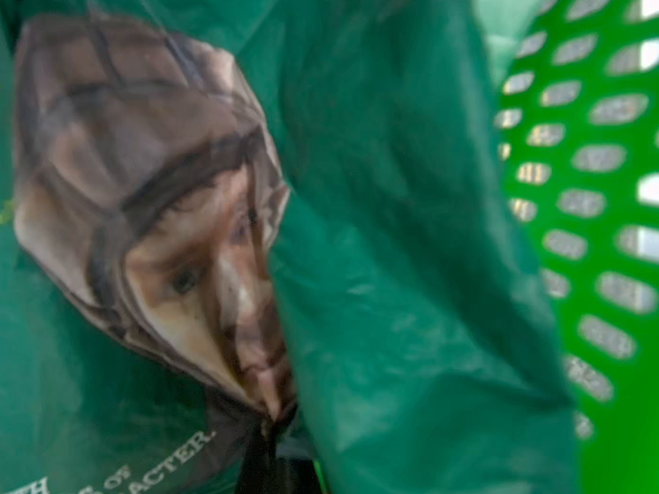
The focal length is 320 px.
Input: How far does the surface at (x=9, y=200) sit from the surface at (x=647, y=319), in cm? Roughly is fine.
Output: 15
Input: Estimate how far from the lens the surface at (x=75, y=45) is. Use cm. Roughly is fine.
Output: 6
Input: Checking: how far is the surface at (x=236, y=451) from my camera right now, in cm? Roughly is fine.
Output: 8
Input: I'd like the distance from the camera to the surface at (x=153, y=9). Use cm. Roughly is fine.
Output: 7
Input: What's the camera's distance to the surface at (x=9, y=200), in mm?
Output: 64
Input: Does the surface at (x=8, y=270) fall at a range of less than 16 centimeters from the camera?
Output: yes
